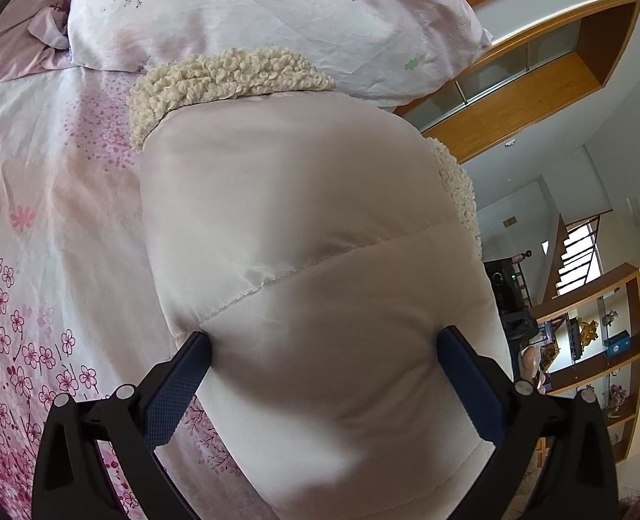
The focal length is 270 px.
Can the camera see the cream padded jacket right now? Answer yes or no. Yes
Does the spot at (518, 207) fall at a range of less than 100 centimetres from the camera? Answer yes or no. No
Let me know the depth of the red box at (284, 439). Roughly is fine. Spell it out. Red box not found
